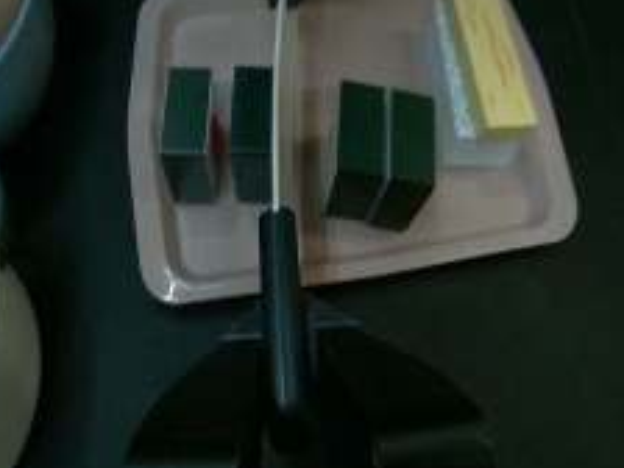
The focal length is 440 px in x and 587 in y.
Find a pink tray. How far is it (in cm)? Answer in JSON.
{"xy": [357, 20], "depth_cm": 26.3}
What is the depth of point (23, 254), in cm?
21.7
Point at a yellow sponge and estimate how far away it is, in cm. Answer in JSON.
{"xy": [500, 98], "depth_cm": 20.9}
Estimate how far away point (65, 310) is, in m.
0.209
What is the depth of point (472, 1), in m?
0.229
